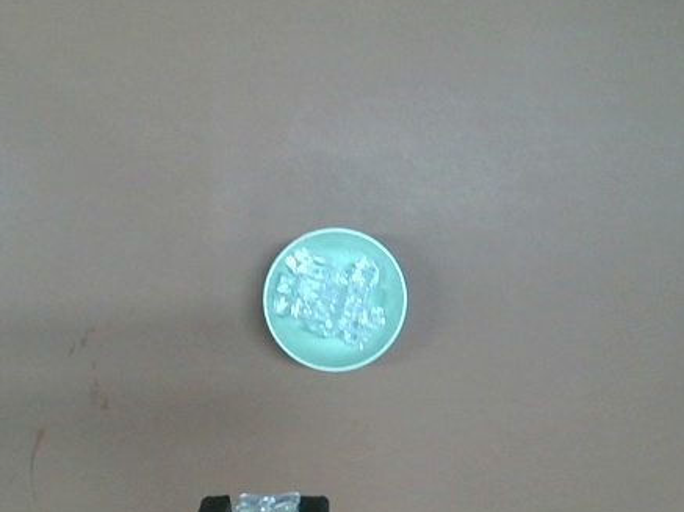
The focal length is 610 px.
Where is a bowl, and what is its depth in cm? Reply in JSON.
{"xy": [335, 299], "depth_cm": 59.6}
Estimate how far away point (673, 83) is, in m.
0.591
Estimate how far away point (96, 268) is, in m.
0.615
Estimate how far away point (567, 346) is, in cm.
62.4
